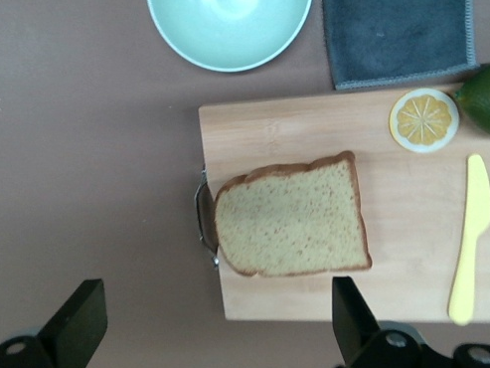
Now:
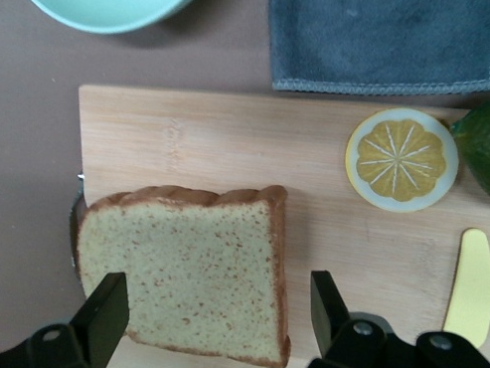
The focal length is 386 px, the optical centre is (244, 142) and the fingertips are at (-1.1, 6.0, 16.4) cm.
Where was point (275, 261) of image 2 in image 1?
[357, 197]
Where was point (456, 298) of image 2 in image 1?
[469, 200]
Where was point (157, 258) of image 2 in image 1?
[275, 213]
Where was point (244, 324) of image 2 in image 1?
[340, 245]
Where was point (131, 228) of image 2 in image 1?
[255, 196]
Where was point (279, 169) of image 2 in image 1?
[347, 140]
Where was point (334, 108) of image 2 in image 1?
[377, 95]
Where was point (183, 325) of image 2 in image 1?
[298, 256]
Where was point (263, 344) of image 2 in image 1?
[354, 255]
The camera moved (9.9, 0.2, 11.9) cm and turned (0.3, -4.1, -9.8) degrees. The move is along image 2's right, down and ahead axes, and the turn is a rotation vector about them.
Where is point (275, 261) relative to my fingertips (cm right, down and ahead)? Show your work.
In image 1: (357, 197)
Lens distortion: small
Without the rotation = (357, 197) rotated by (-0.3, 4.1, 9.8) degrees = (376, 222)
Shift in x = 376 - 275 = 101 px
Pixels from centre = 376 - 244 = 132 px
Depth = (focal length × move right - pixels from centre × move ahead) / shift = (386 × 9.9 - 132 × 11.9) / 101 = (3821.4 - 1570.8) / 101 = 2250.6 / 101 = 22.3 cm
Right of the camera = (x - centre x) × depth / focal length = (275 - 244) × 22.3 / 386 = 1.8 cm
Down from the camera = (y - centre y) × depth / focal length = (261 - 142) × 22.3 / 386 = 6.9 cm
Offset = (right, down, depth) - fingertips = (1.8, 6.9, 22.3) - (-1.1, 6.0, 16.4) = (2.9, 0.9, 5.9) cm
Between the fingers? no
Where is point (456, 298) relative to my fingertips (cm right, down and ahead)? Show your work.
In image 1: (469, 200)
Lens distortion: small
Without the rotation = (469, 200) rotated by (-0.3, 4.1, 9.8) degrees = (494, 246)
Shift in y = 246 - 298 = -52 px
Pixels from centre = 246 - 142 = 104 px
Depth = (focal length × move down - pixels from centre × move ahead) / shift = (386 × 0.2 - 104 × 11.9) / (-52) = (77.2 - 1237.6) / (-52) = -1160.4 / (-52) = 22.3 cm
Right of the camera ≈ 12.4 cm
Down from the camera ≈ 9.1 cm
Offset = (right, down, depth) - fingertips = (12.4, 9.1, 22.3) - (-1.1, 6.0, 16.4) = (13.5, 3.1, 5.9) cm
Between the fingers? no
